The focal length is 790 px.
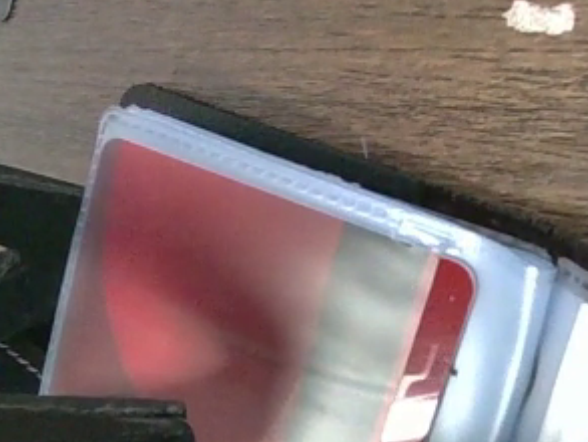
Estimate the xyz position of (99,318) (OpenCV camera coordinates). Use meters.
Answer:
(-0.028, 0.014, 0.114)

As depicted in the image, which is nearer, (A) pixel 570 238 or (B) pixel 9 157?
(A) pixel 570 238

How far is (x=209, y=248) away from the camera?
0.103m

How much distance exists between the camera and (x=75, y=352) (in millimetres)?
117

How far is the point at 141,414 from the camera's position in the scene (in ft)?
0.267

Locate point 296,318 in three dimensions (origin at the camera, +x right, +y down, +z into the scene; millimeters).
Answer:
(0, 12, 96)

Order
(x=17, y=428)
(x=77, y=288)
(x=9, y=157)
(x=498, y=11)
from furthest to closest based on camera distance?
(x=9, y=157), (x=77, y=288), (x=498, y=11), (x=17, y=428)

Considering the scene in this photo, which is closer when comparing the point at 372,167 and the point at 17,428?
the point at 17,428

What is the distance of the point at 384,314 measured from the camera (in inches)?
3.54

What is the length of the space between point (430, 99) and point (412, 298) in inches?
1.03

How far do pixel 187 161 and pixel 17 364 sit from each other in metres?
0.053

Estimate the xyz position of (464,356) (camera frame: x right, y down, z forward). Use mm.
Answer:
(19, 15, 85)

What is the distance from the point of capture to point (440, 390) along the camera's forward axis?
3.42 inches

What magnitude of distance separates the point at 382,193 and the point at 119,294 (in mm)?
40

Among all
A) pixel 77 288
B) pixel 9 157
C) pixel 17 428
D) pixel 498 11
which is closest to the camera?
pixel 17 428

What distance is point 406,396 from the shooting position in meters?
0.089

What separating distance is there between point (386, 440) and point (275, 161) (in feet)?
0.121

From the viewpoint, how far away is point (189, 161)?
0.105 meters

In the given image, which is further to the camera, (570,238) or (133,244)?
(133,244)

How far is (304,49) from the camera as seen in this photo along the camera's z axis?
11.1 centimetres

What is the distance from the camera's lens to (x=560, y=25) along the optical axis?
0.088m

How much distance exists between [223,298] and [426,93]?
37 mm
